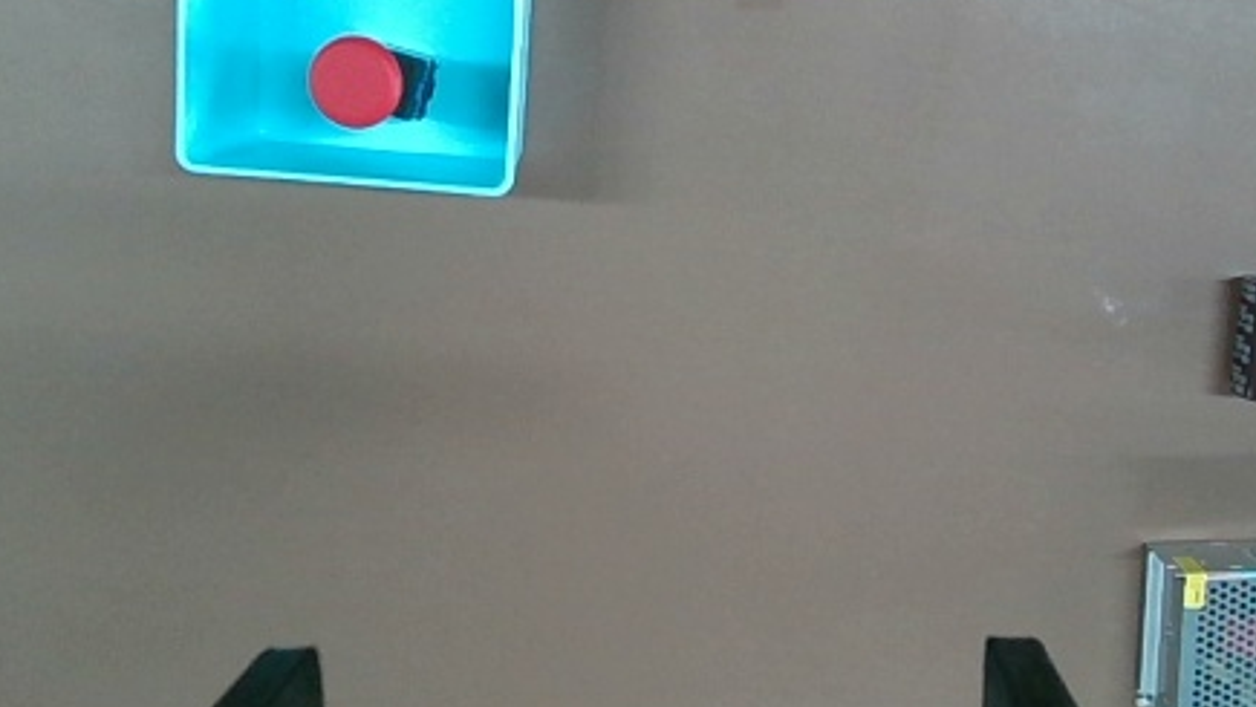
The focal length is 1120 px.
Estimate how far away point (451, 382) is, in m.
0.571
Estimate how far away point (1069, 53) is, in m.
0.557
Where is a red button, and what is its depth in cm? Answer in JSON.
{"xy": [359, 88], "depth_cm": 46.9}
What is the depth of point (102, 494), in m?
0.572
